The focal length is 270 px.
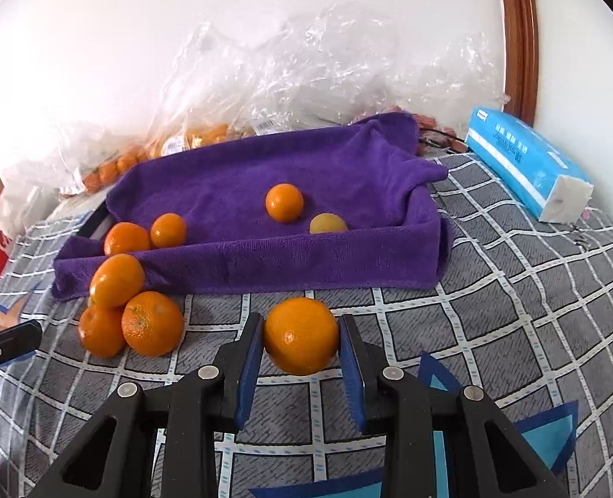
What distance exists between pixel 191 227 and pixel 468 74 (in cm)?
44.1

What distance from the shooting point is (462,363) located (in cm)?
11.9

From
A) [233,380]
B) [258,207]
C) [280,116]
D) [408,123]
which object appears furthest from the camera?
[280,116]

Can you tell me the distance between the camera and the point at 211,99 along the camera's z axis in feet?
1.20

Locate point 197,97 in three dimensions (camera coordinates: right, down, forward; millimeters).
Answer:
(-174, -244, 363)

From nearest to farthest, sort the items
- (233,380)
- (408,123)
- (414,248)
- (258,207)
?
(233,380) < (414,248) < (258,207) < (408,123)

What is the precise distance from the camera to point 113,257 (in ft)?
0.48

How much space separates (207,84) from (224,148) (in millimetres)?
154

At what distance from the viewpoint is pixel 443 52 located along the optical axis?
33.8 centimetres

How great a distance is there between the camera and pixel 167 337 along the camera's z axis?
13.8 centimetres

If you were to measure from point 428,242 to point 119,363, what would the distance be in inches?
8.41

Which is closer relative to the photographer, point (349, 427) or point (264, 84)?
point (349, 427)

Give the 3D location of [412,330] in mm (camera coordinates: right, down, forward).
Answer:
(61, 47, 144)

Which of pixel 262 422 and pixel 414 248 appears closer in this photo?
pixel 262 422

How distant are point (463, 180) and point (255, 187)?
0.722 ft

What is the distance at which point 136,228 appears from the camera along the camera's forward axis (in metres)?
0.19

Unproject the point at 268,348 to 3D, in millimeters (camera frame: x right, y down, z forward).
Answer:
(-16, 41, 107)

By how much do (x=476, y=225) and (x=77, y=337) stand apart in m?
0.35

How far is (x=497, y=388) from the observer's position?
0.10 metres

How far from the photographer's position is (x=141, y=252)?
0.17 meters

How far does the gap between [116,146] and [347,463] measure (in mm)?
536

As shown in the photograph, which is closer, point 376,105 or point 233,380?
point 233,380

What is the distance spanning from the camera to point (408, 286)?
160mm
